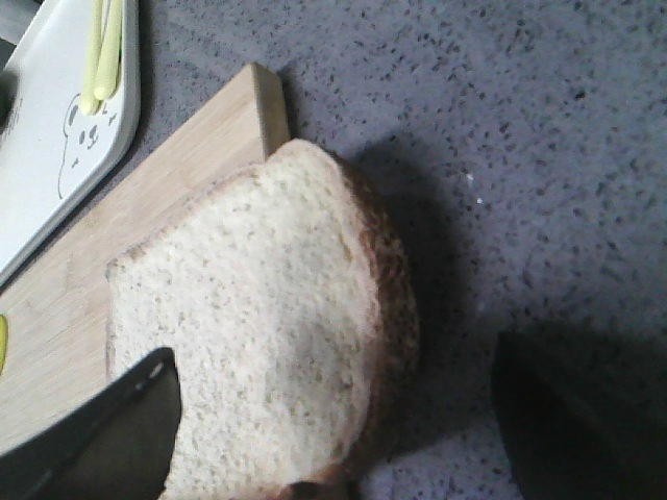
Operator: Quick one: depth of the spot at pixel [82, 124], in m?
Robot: About 0.379 metres
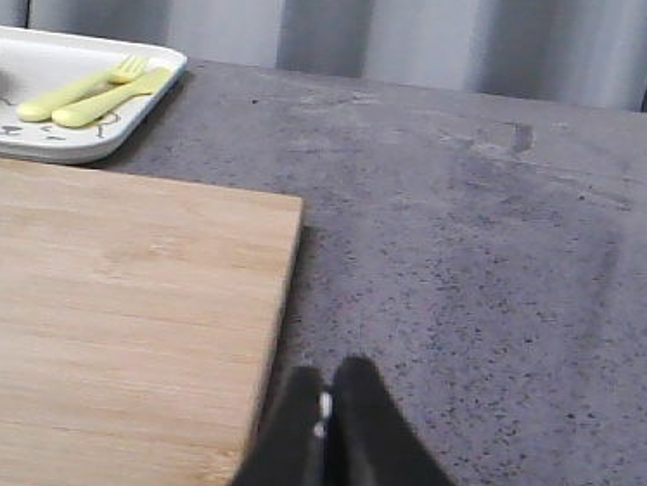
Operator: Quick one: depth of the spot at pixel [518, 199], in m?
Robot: About 0.497 metres
